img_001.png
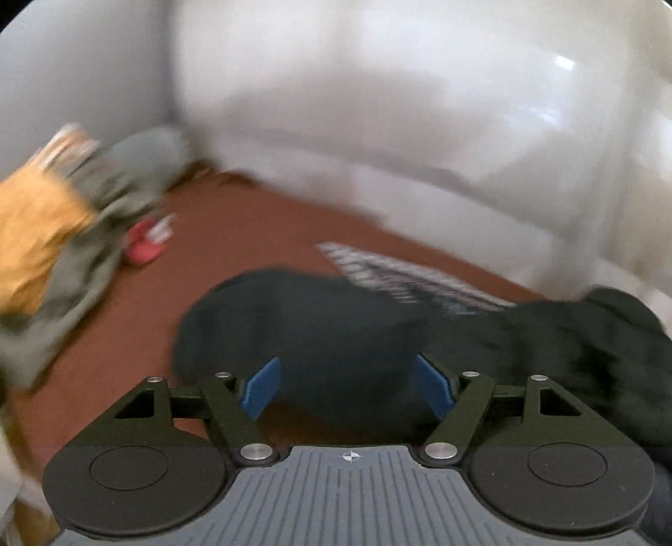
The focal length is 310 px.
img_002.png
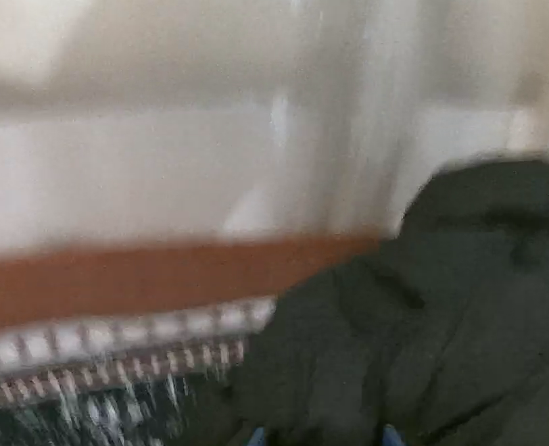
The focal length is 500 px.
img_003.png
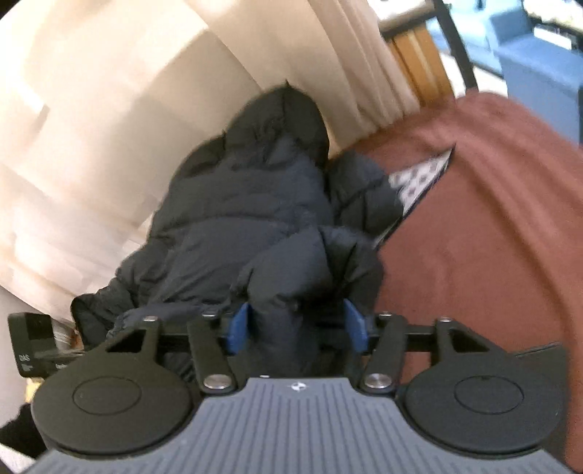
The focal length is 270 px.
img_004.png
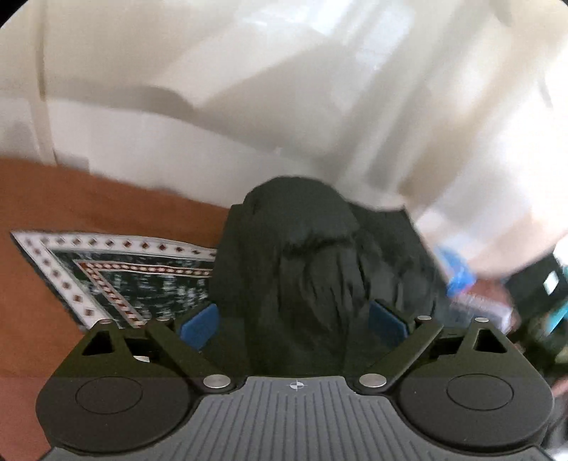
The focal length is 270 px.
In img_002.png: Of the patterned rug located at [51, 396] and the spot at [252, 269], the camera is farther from the spot at [252, 269].
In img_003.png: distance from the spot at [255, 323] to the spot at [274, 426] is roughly 7.4 cm
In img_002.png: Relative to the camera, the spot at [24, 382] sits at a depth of 27.1 cm.
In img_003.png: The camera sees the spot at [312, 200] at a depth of 27.8 cm.
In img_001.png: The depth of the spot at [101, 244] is 37.3 cm.
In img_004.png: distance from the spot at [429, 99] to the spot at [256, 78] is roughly 22.4 cm
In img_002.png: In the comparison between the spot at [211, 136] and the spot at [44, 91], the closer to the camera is the spot at [44, 91].
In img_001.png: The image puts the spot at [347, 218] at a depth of 59.9 cm.
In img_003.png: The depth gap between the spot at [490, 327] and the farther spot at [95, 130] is 20.1 cm.
